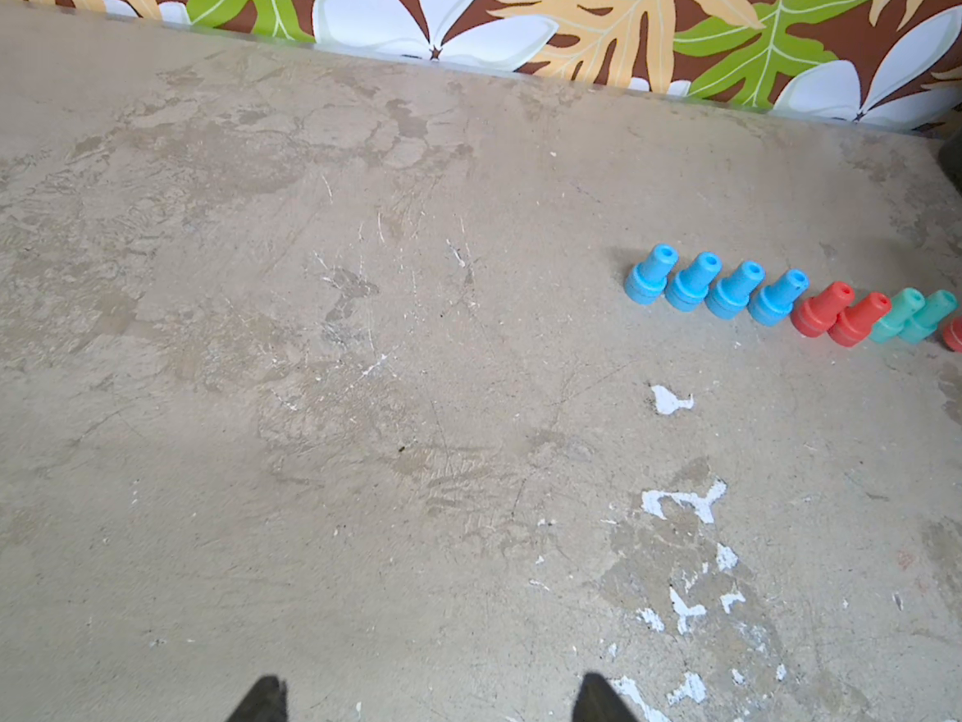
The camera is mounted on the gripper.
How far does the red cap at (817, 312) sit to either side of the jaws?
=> It's 28.3 cm right.
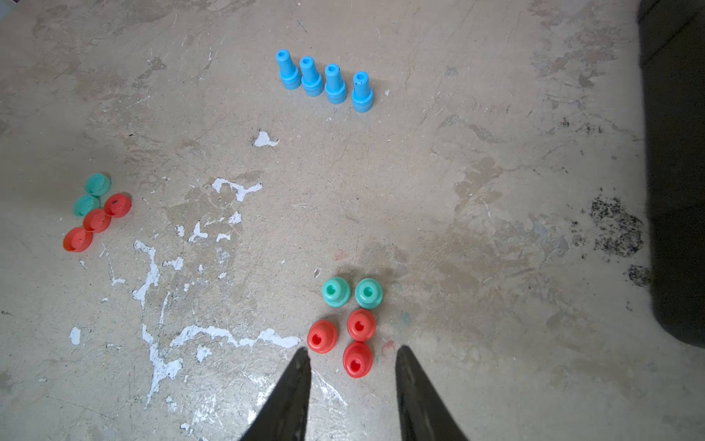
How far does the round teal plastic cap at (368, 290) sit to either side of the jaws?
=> It's 1.4 cm right.
